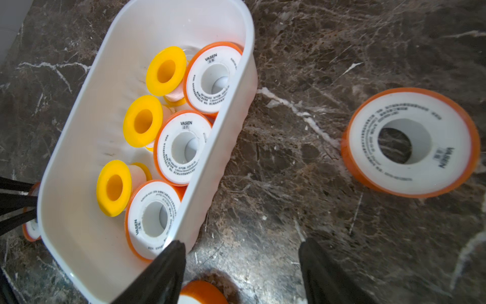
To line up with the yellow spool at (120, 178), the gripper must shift left.
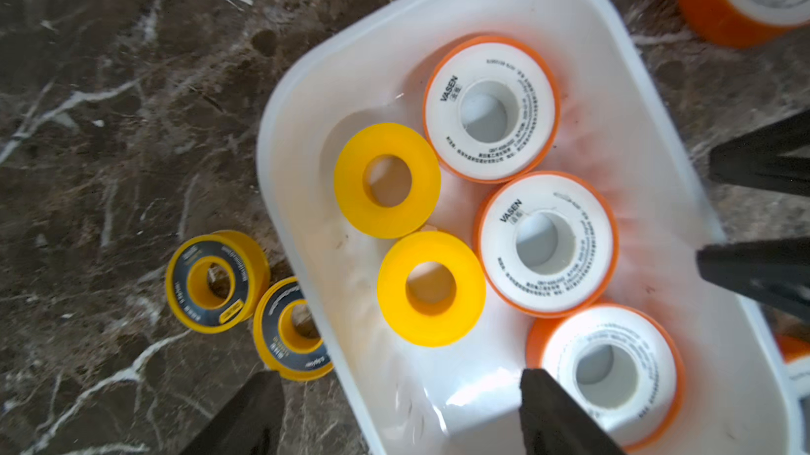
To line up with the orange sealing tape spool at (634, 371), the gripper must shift right.
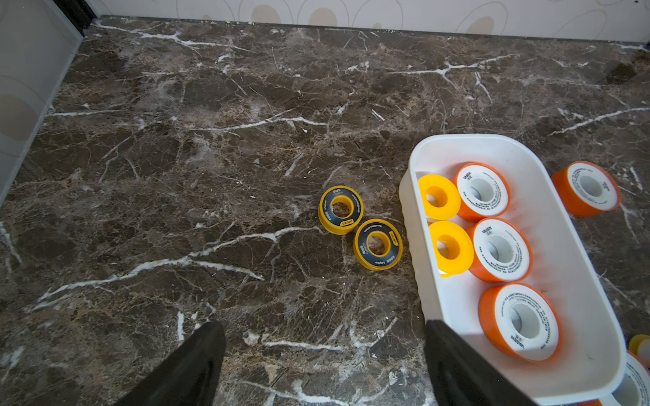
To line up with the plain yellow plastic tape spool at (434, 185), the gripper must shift right.
